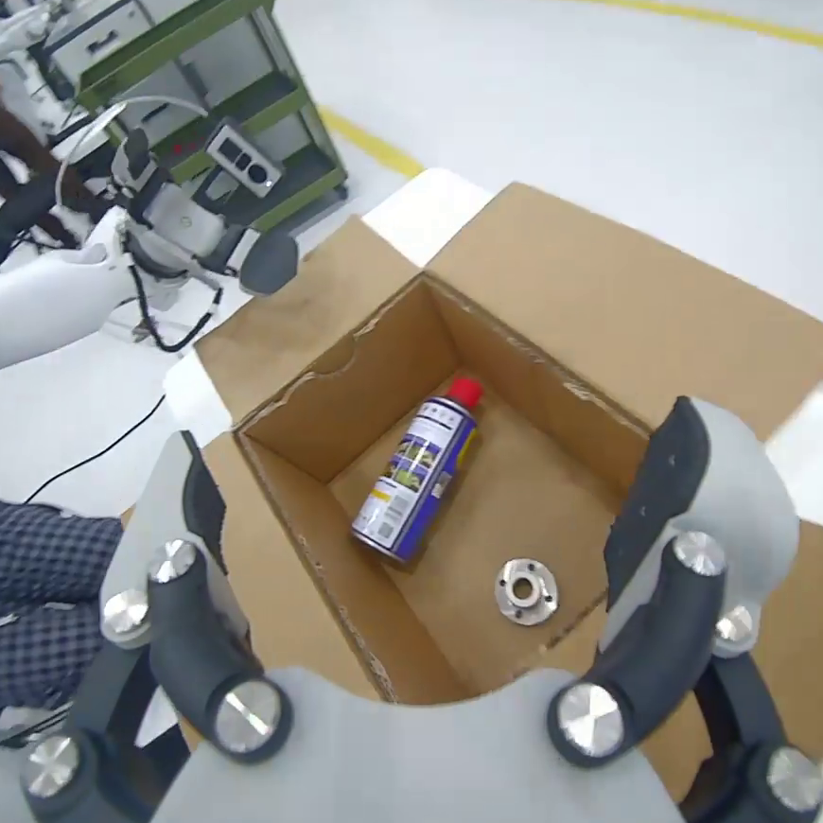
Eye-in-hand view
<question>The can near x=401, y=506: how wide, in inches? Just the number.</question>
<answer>2.5</answer>
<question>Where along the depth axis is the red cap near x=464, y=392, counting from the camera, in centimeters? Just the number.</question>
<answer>48.4</answer>
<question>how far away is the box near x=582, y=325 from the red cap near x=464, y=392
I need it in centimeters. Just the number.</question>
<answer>17.7</answer>
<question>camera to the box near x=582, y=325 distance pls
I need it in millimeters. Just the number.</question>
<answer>331</answer>
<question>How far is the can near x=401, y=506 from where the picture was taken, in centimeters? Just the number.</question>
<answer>42.2</answer>
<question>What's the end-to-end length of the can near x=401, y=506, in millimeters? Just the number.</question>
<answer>201</answer>
